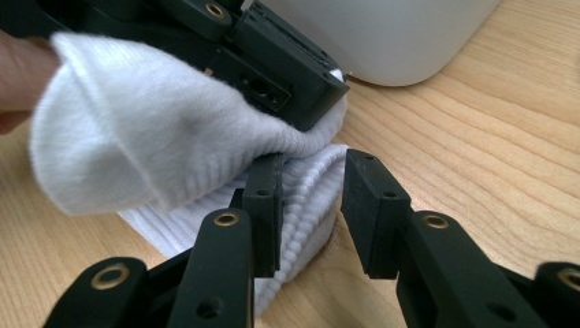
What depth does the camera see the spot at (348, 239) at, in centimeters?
The range from the camera to the spot at (348, 239) is 11.2 centimetres.
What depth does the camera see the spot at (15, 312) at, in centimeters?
The range from the camera to the spot at (15, 312) is 11.5 centimetres.
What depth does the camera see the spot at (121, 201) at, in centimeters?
The range from the camera to the spot at (121, 201) is 8.6 centimetres.
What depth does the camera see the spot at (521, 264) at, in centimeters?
The range from the camera to the spot at (521, 264) is 10.1 centimetres.
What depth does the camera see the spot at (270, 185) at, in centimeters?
The range from the camera to the spot at (270, 185) is 7.3 centimetres.
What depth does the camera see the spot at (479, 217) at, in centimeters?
The range from the camera to the spot at (479, 217) is 11.1 centimetres.
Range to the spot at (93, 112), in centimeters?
Relative to the camera, the spot at (93, 112) sits at a depth of 7.0 centimetres.
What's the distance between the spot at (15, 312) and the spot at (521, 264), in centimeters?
The distance of the spot at (15, 312) from the spot at (521, 264) is about 18.8 centimetres.
